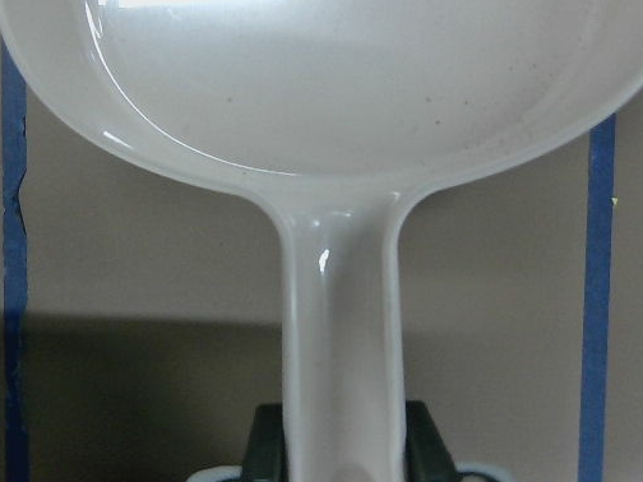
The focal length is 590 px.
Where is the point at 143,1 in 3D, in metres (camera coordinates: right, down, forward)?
(-0.069, -0.093, 0.225)

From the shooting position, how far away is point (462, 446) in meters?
0.25

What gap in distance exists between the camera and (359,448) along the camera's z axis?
154 millimetres

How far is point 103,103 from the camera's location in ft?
0.69

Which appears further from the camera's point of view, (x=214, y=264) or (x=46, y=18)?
(x=214, y=264)

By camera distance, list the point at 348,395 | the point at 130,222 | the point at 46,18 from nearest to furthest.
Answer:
1. the point at 348,395
2. the point at 46,18
3. the point at 130,222

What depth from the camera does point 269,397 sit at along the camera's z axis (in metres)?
0.25

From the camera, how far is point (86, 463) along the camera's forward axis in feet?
0.81

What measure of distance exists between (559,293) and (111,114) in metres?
0.19

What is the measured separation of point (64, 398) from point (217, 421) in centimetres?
6.5

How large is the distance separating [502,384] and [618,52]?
0.13 m

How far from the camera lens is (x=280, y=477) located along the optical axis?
0.417 feet

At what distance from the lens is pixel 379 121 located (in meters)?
0.23

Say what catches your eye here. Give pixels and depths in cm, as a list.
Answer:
- dustpan (331, 49): 22.6 cm

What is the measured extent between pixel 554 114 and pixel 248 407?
0.17 m

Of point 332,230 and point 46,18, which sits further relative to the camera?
point 46,18

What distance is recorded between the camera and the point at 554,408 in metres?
0.25

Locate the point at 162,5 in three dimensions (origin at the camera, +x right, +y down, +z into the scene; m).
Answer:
(-0.061, -0.091, 0.225)
